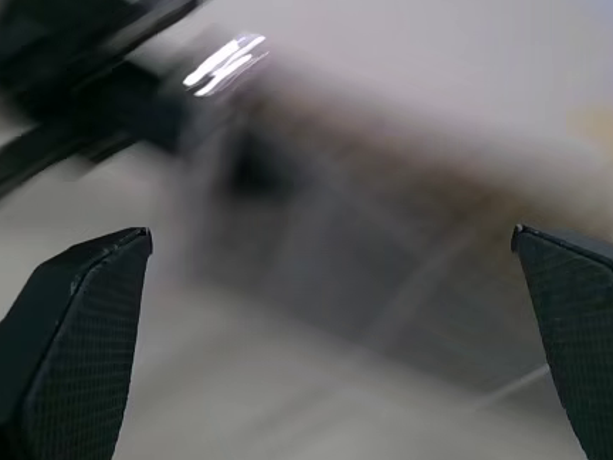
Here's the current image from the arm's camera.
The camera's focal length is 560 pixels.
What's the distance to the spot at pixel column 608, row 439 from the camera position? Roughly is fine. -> approx. 8 centimetres
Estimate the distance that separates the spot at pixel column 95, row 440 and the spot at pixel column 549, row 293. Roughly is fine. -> approx. 7 centimetres
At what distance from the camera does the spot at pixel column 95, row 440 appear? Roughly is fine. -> approx. 7 centimetres
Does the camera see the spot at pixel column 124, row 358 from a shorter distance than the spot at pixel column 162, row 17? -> yes
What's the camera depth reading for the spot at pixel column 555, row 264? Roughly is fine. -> approx. 9 centimetres
